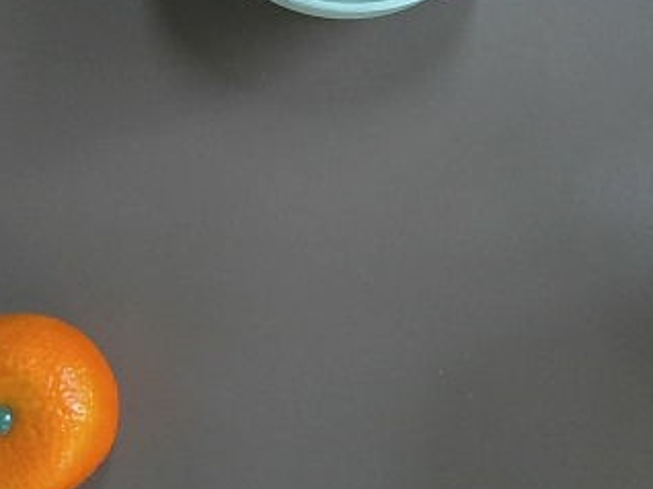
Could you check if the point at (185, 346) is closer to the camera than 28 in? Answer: Yep
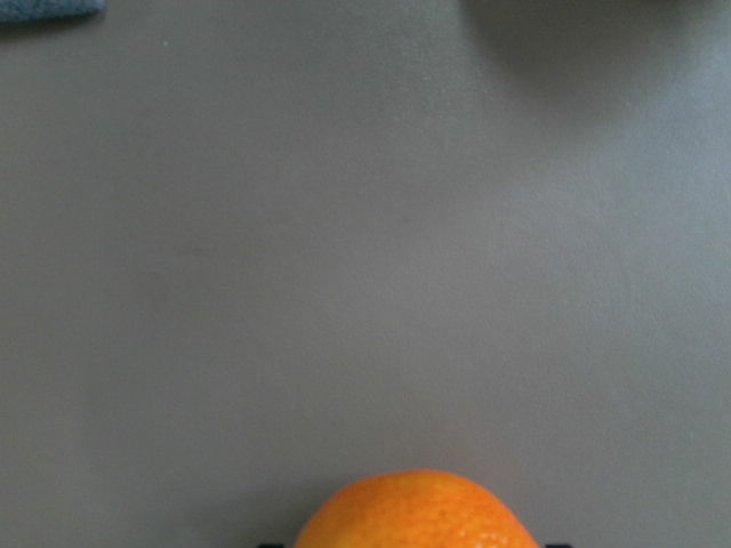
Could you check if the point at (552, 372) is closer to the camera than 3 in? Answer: Nope
